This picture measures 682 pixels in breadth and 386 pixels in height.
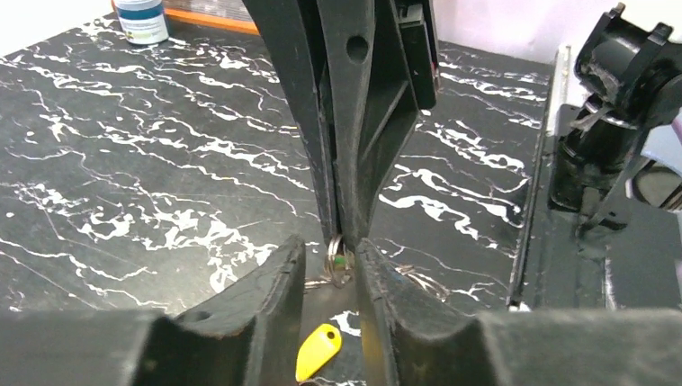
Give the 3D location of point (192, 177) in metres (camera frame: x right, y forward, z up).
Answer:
(-0.146, 0.379, 0.015)

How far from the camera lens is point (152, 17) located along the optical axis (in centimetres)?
55.7

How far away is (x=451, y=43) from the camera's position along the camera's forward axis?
63.5 cm

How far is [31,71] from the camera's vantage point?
0.507 m

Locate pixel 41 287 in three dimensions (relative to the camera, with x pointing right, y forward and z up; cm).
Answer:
(-22.6, 28.6, -7.1)

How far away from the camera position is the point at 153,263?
1.008 feet

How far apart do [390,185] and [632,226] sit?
229 millimetres

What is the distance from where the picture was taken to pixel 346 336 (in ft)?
0.901

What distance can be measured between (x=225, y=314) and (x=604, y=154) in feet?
1.421

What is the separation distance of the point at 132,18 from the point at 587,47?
570 millimetres

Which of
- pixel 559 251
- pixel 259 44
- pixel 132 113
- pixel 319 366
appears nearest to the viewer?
pixel 319 366

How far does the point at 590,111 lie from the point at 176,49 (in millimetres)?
540

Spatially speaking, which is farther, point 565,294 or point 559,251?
point 559,251

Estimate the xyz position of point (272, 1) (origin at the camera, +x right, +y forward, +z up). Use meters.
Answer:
(-0.024, 0.136, 0.067)

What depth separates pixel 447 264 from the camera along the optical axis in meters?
0.323

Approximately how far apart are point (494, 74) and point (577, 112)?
0.129 meters

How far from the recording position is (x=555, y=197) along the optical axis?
15.06 inches

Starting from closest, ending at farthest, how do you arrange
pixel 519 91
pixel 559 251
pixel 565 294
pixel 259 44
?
pixel 565 294
pixel 559 251
pixel 519 91
pixel 259 44

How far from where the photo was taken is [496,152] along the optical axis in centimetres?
43.4

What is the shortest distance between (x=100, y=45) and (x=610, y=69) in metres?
0.647

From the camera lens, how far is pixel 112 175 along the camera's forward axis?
1.232 ft

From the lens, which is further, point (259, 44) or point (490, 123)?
point (259, 44)

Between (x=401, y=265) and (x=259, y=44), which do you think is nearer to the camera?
(x=401, y=265)
